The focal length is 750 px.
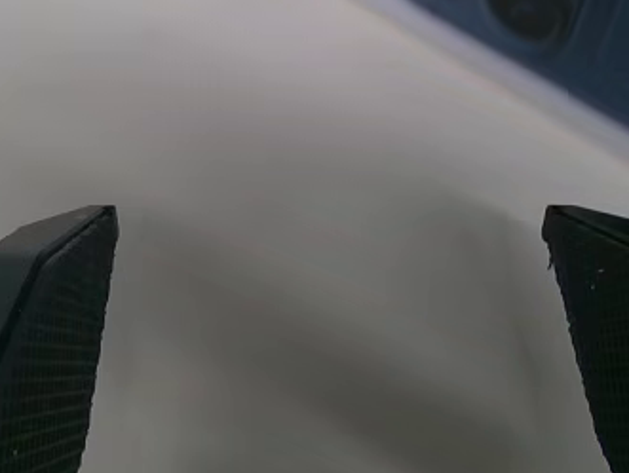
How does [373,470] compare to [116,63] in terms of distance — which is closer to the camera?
[373,470]

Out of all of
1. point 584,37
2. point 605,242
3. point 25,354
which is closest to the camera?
point 25,354

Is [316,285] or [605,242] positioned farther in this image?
[316,285]

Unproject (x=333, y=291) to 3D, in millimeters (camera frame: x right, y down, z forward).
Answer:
(3, 8, 117)

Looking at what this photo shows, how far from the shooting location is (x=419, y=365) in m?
0.111

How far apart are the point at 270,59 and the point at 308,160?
0.024 metres

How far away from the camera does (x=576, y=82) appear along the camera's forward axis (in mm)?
125

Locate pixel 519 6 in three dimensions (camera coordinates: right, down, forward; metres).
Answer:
(0.033, -0.037, 0.120)

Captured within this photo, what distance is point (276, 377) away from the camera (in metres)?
0.111

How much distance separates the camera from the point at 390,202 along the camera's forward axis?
0.125 metres

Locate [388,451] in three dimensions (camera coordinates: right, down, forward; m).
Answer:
(0.010, 0.029, 0.106)

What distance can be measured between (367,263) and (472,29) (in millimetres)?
49

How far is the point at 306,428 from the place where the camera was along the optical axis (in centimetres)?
10.8

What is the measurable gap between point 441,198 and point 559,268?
2.5 cm

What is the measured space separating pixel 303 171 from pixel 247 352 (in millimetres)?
33

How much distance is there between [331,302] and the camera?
116mm

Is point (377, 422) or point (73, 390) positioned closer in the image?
point (73, 390)

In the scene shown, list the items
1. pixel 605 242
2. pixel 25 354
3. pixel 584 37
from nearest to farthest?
pixel 25 354 < pixel 605 242 < pixel 584 37

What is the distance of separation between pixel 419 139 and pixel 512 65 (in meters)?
0.023

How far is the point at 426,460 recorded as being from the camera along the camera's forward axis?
0.105 metres

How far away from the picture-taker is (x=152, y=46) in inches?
5.58

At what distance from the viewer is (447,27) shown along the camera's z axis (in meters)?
0.139

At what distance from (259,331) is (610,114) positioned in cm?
6.8
